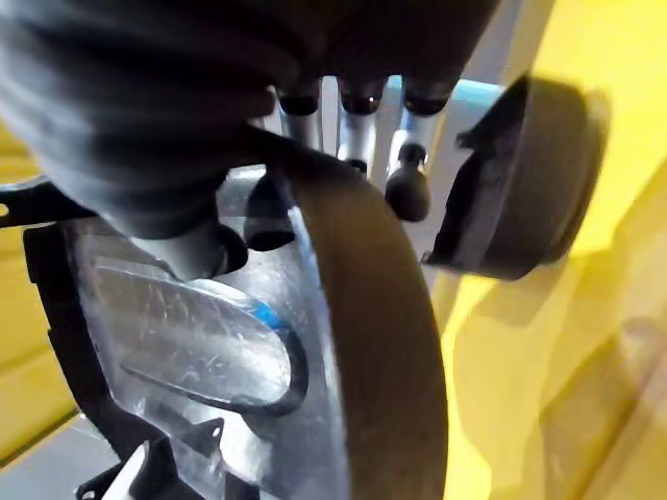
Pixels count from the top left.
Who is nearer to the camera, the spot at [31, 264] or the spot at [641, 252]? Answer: The spot at [641, 252].
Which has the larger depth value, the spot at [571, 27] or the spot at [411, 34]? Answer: The spot at [571, 27].
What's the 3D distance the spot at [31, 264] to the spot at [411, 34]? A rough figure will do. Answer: ~313 millimeters.
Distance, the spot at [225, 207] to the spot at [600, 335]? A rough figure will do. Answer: ~189 millimeters.
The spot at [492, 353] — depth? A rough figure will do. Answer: ~298 millimeters.
